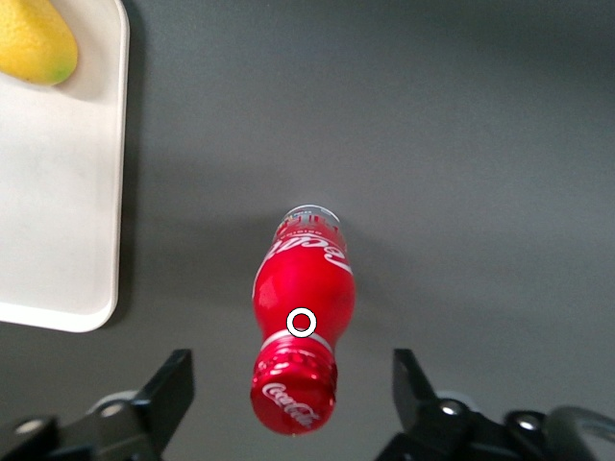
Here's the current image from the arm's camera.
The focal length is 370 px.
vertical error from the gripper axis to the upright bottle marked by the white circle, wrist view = 22 millimeters up
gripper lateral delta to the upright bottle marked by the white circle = 6 millimeters right
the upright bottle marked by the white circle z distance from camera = 137 millimeters
